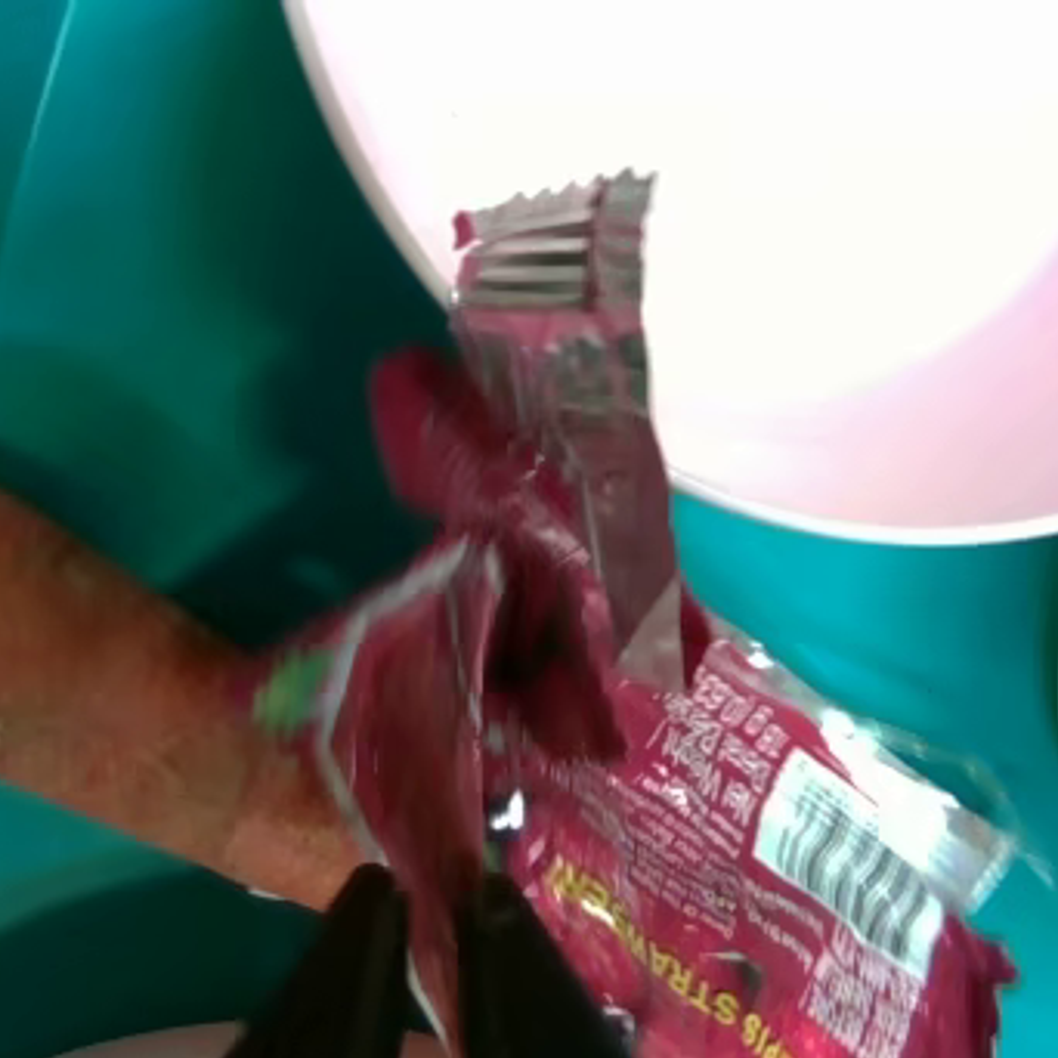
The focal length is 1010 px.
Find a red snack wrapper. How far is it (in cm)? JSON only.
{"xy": [747, 870], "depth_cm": 12.5}
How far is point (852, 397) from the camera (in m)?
0.125
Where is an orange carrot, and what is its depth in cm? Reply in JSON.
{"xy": [4, 638], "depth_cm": 10.6}
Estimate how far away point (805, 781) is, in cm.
13.2
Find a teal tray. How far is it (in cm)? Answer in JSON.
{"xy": [100, 283], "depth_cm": 12.4}
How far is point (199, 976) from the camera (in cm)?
14.3
